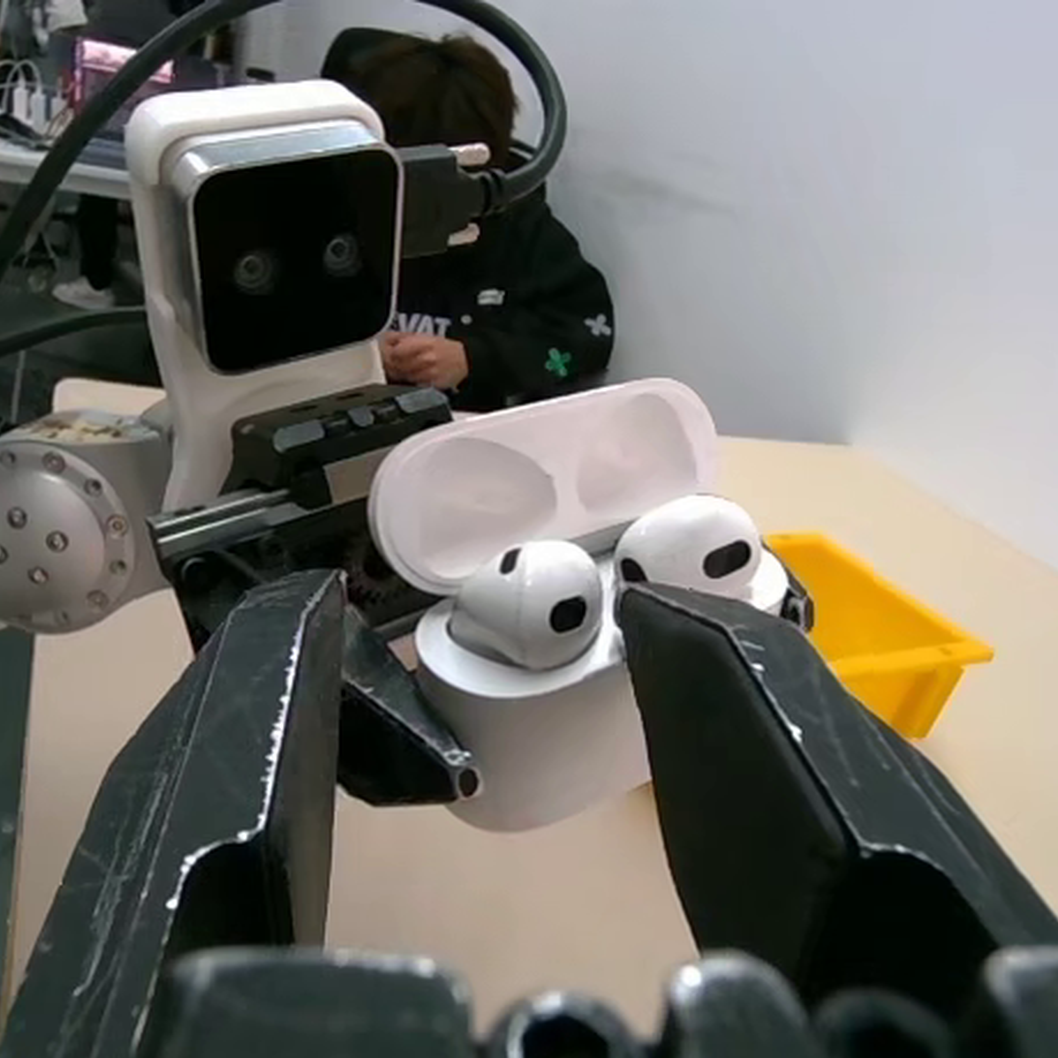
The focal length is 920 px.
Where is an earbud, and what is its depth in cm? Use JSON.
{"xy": [531, 609], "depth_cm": 10.8}
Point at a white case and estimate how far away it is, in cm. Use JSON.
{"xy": [577, 466], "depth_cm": 12.9}
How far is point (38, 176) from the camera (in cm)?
19.0
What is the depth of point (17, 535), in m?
0.236
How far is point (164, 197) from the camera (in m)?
0.158
